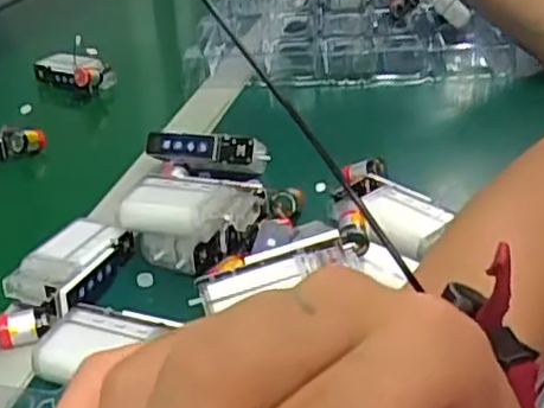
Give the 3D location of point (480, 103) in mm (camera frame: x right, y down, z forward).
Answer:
(177, -85, 631)

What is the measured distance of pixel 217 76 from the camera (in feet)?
2.124

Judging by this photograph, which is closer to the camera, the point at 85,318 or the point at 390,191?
the point at 85,318

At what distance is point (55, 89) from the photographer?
70.9 cm

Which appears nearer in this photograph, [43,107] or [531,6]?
[531,6]

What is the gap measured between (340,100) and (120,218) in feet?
0.915

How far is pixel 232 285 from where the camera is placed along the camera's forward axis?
0.346 m

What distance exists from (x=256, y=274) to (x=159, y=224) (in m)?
0.077

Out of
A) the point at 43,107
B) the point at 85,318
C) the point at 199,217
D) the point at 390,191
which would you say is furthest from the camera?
the point at 43,107

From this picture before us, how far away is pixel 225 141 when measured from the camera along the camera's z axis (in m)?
0.477

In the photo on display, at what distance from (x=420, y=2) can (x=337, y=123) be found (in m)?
0.202

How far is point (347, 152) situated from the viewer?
0.622 meters

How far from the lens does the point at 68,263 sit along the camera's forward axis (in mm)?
385

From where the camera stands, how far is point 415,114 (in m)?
0.629

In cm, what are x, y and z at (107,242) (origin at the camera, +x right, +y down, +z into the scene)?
(-9.3, 2.2, 40.7)

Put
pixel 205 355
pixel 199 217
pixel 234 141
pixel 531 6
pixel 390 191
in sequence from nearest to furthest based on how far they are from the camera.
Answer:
1. pixel 205 355
2. pixel 199 217
3. pixel 390 191
4. pixel 234 141
5. pixel 531 6

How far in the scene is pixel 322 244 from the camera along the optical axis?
357 mm

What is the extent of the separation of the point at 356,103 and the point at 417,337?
50.1cm

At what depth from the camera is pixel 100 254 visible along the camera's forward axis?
0.399m

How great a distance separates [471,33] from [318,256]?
0.431 meters

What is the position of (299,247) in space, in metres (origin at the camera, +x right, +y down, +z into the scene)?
(0.013, 0.021, 0.354)

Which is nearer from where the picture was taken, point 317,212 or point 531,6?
point 317,212

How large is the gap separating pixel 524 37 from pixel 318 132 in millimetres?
188
